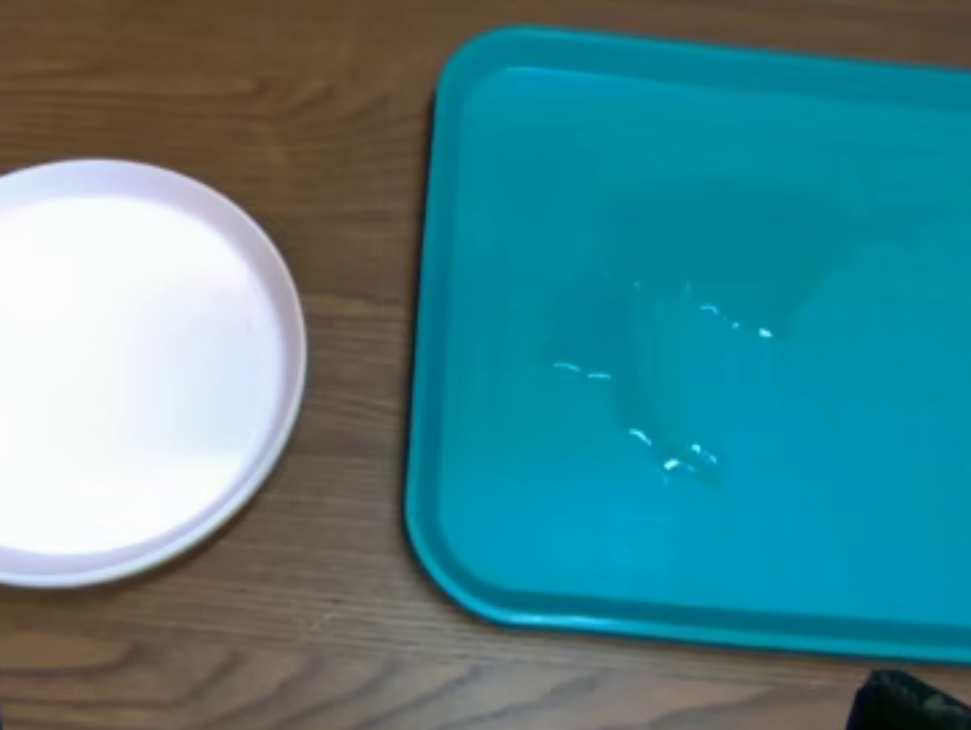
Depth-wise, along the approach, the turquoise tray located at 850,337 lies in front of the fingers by 0.309 m.
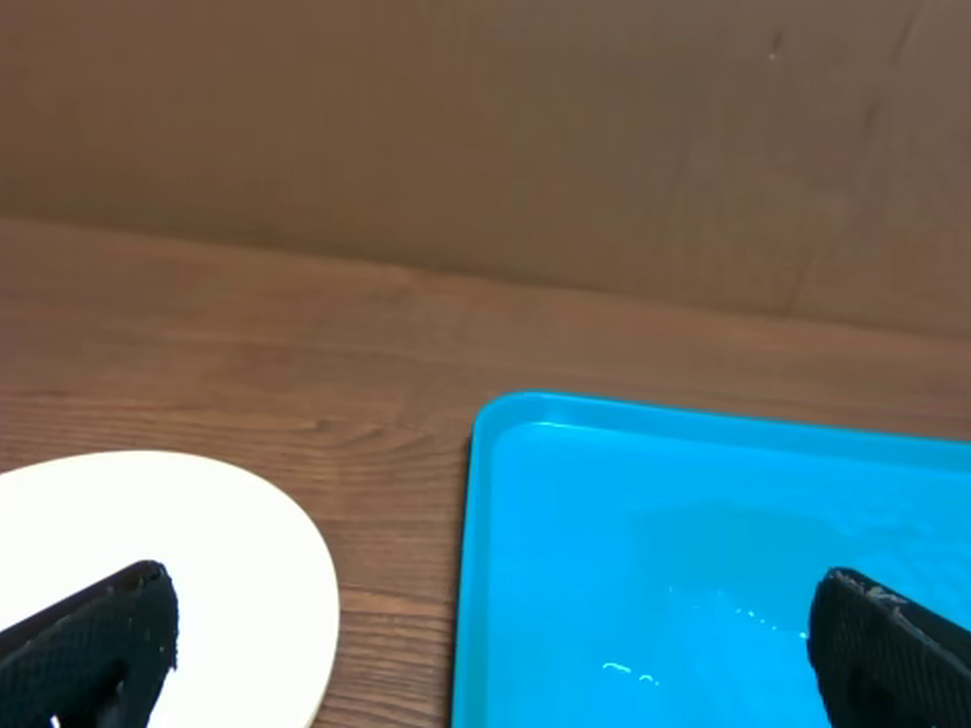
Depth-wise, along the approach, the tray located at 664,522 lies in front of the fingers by 0.211 m.
